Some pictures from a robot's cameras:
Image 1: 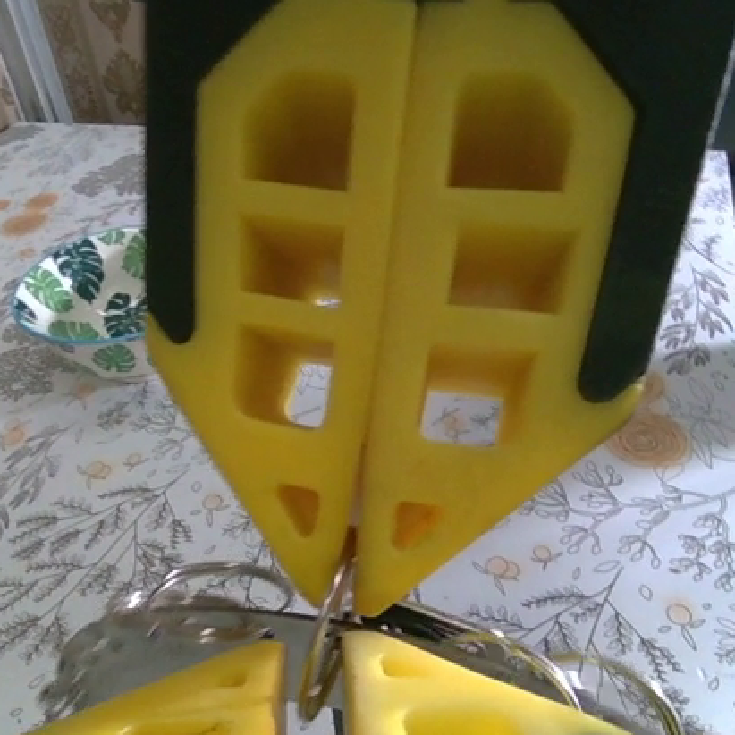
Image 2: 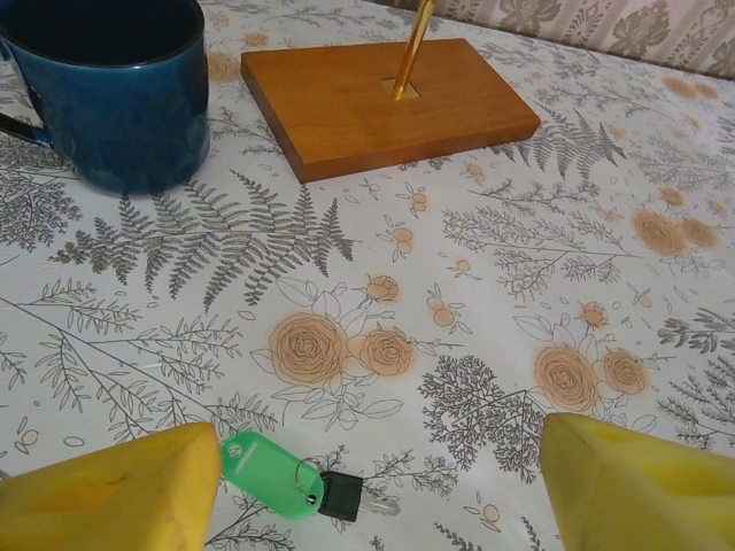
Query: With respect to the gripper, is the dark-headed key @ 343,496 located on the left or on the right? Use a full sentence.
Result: Aligning the TCP with the dark-headed key @ 343,496 requires a shift to the left.
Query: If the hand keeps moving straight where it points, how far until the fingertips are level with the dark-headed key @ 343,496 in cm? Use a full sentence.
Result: The approach-axis offset between the TCP and the dark-headed key @ 343,496 is 6.2 cm.
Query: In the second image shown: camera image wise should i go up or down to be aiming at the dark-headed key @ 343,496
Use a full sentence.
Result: In the camera picture, the jaws need to travel toward the dark-headed key @ 343,496 by going down.
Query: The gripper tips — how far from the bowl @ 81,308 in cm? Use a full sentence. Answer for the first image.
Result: Measured at the fingertips, my distance to the bowl @ 81,308 is 37.3 cm.
